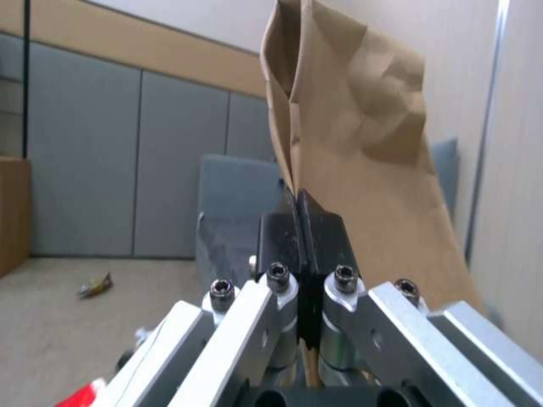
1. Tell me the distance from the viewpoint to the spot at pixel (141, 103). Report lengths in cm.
152.5 centimetres.
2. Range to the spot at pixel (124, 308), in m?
1.127 metres.
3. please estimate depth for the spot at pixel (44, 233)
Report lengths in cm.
144.8 centimetres.
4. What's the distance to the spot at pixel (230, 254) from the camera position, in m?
0.896 metres.
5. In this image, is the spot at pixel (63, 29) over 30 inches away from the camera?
Yes.
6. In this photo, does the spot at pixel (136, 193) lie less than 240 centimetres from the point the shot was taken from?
Yes.
